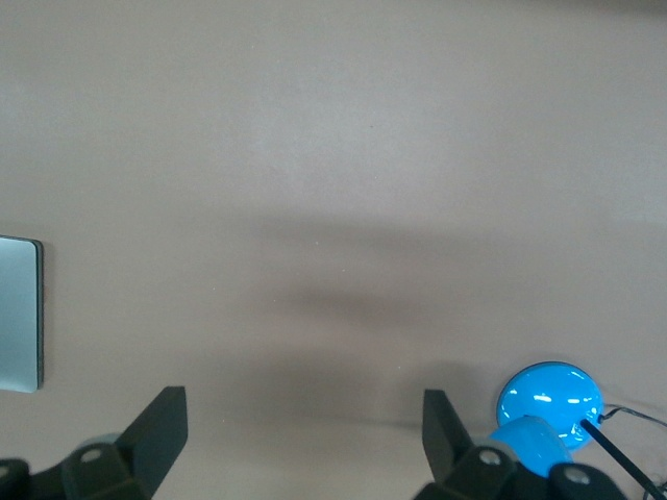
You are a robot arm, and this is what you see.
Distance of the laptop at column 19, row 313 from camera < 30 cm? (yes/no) No
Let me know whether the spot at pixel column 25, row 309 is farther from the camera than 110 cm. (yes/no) No
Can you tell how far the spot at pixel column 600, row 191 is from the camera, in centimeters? 48.8 cm
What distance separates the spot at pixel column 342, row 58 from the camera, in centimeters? 46.7 cm
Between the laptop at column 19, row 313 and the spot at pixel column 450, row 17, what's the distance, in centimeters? 65.2 cm
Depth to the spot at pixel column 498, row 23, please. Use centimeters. 45.7 cm
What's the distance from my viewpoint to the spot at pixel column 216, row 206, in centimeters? 50.1 cm
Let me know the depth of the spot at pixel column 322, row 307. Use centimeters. 52.1 cm
